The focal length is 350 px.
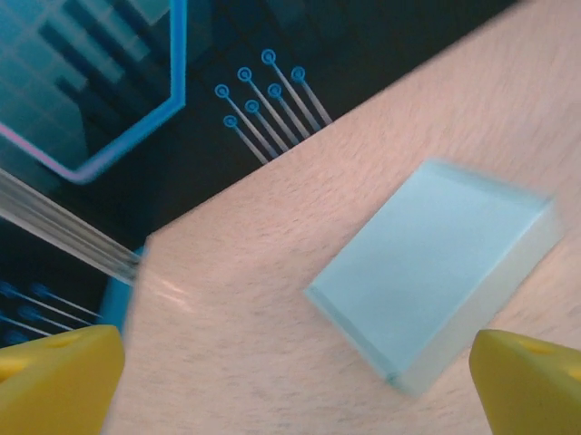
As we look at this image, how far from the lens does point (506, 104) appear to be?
0.341m

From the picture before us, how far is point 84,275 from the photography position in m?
0.569

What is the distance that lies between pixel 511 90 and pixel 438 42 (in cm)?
13.4

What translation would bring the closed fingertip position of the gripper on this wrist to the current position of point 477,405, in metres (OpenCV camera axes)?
(0.113, 0.081, 0.120)

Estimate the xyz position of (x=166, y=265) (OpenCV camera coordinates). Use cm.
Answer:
(-18.2, 7.1, 51.9)

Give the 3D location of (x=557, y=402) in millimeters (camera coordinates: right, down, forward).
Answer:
(49, 34, 64)

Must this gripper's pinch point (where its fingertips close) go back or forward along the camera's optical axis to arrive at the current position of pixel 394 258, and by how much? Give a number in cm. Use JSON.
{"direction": "forward", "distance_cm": 16.6}

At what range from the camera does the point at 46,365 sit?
0.069 meters

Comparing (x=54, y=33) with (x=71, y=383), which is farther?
(x=54, y=33)

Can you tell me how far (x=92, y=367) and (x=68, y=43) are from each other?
44.8cm

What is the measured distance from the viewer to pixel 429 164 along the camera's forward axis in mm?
293

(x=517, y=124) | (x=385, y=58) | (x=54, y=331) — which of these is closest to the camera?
(x=517, y=124)

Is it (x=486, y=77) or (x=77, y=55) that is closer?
(x=486, y=77)

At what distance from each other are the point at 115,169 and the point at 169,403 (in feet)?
1.096

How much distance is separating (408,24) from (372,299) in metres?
0.347

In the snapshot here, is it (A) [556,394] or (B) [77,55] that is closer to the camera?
(A) [556,394]

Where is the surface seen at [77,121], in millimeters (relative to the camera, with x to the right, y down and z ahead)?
(-282, -126, 464)

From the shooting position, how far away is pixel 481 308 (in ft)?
0.741

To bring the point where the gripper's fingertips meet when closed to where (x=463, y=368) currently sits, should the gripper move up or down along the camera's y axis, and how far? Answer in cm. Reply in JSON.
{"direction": "down", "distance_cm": 6.5}

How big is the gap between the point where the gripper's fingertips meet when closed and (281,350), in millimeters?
241

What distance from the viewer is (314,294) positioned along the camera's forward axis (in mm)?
281

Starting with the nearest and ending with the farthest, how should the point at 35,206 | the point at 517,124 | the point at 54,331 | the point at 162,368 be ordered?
the point at 517,124
the point at 162,368
the point at 54,331
the point at 35,206

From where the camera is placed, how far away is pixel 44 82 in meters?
0.427

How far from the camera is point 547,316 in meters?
0.220

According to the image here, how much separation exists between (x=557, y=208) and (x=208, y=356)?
1.103 ft

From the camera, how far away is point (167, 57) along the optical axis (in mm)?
422

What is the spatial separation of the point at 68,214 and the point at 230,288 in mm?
330
